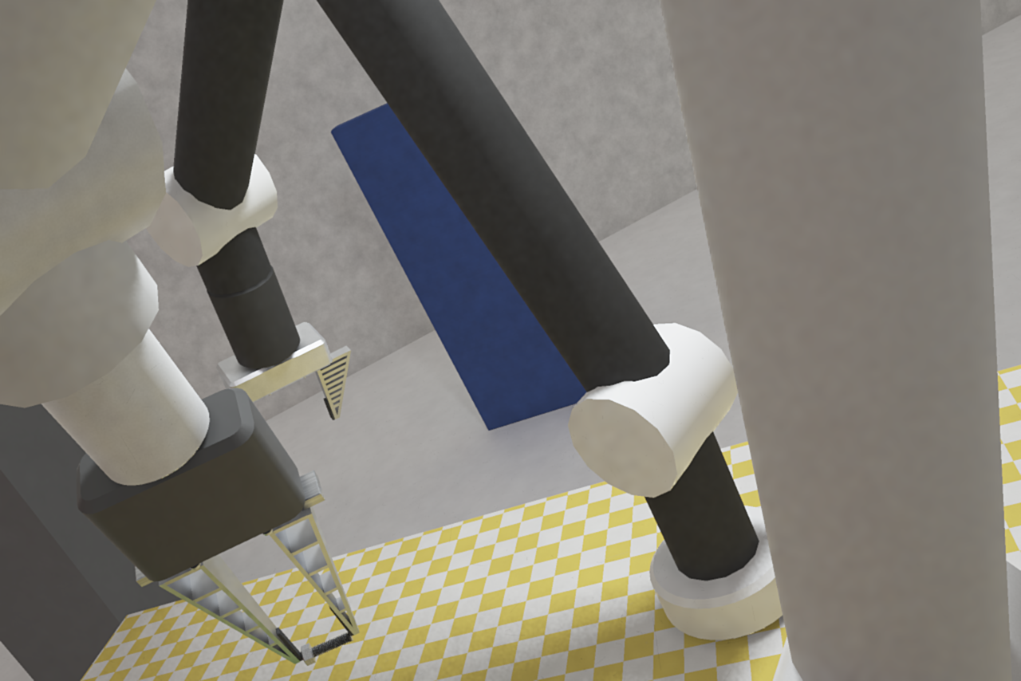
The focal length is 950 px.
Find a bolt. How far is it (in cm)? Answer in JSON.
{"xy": [322, 647], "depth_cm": 50.5}
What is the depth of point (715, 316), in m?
2.589
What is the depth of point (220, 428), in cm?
38.1
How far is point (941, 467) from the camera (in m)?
0.241
